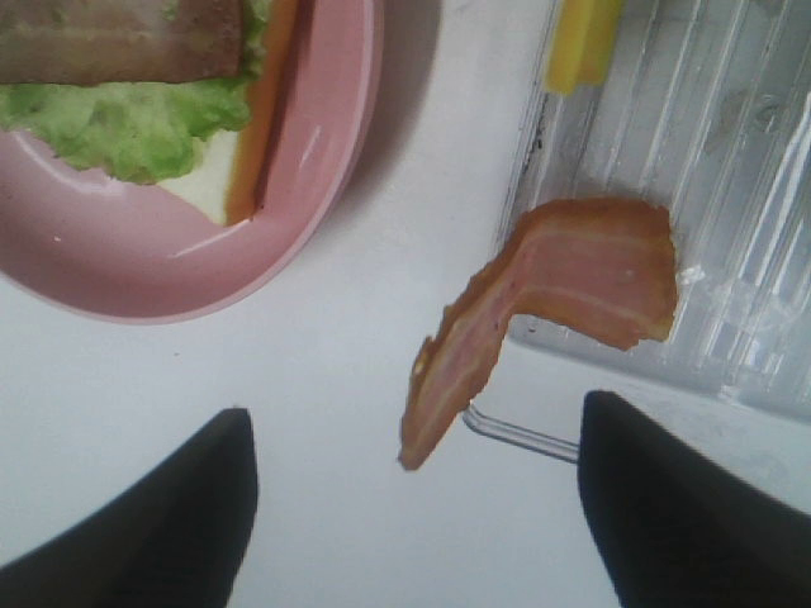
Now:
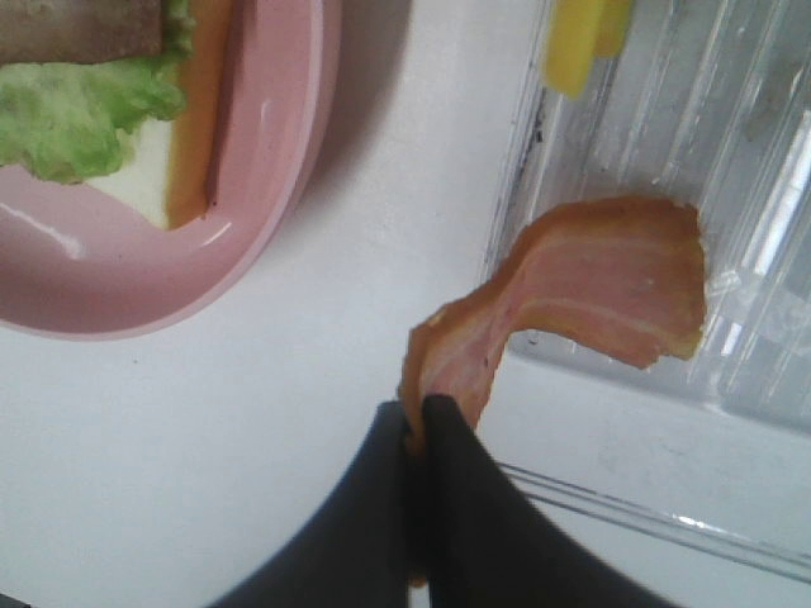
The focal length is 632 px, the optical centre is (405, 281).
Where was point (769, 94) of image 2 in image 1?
[723, 118]
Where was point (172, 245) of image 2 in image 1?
[225, 240]
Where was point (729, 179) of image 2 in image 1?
[693, 187]
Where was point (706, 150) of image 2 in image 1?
[674, 163]
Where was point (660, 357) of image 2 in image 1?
[640, 341]
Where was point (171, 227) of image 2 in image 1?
[227, 224]
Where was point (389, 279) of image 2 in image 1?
[409, 274]
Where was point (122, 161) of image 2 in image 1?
[193, 165]
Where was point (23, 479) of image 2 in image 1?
[58, 469]
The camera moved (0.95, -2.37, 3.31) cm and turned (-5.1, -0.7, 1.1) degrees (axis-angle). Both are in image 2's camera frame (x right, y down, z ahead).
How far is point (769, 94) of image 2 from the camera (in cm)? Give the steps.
Match in image 1: (723, 118)
Lens distortion: small
With the camera's turn undone = (723, 118) rotated by (5.1, 0.7, -1.1) degrees = (738, 49)
Shift in y = 49 - 94 = -45 px
Pixels from centre = 49 - 281 = -232 px
Depth = (focal length * move down - pixels from centre * move ahead) / shift = (632 * (-2.37) - (-232) * 3.31) / (-45) = (-1497.84 - (-767.92)) / (-45) = -729.92 / (-45) = 16.2 cm
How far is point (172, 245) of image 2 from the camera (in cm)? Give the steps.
Match in image 1: (225, 240)
Lens distortion: small
With the camera's turn undone = (225, 240) rotated by (5.1, 0.7, -1.1) degrees = (230, 187)
Shift in x = 230 - 172 = 58 px
Pixels from centre = 230 - 405 = -175 px
Depth = (focal length * move right - pixels from centre * move ahead) / shift = (632 * 0.95 - (-175) * 3.31) / 58 = (600.4 - (-579.25)) / 58 = 1179.65 / 58 = 20.3 cm
